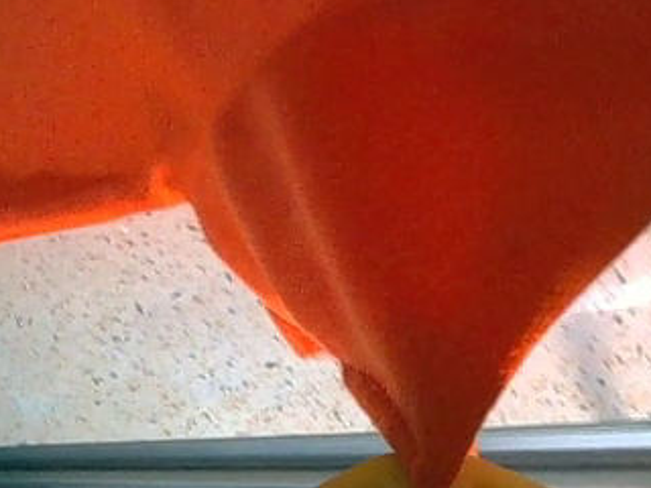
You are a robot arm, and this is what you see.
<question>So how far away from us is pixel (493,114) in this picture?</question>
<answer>Estimated at 0.197 metres.</answer>
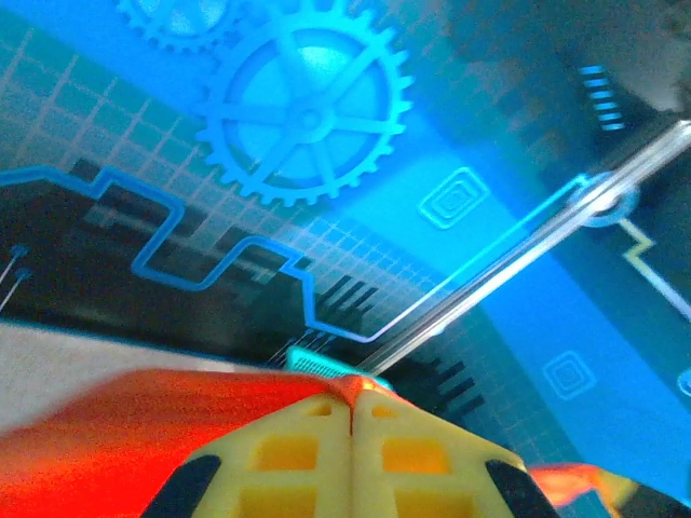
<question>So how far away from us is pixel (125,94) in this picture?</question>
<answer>Estimated at 0.451 metres.</answer>
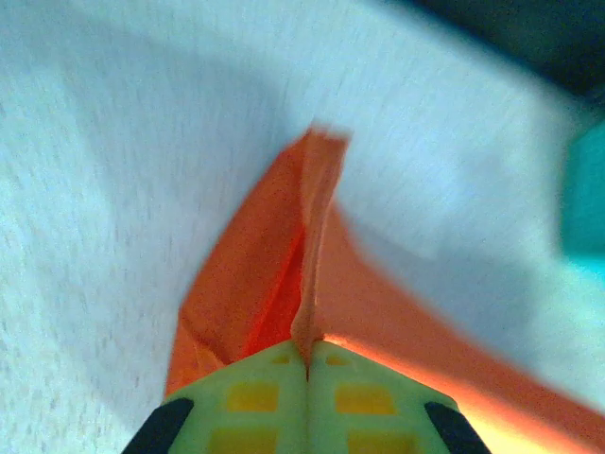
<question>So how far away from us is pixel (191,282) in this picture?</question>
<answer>Estimated at 0.304 metres.</answer>
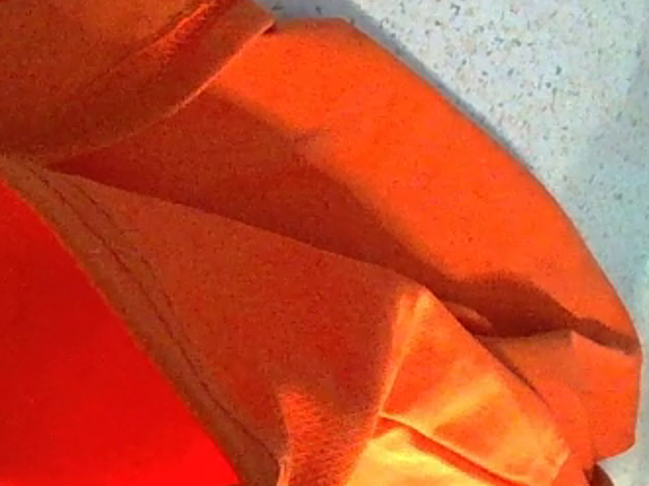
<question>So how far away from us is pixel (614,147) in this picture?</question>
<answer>Estimated at 0.398 metres.</answer>
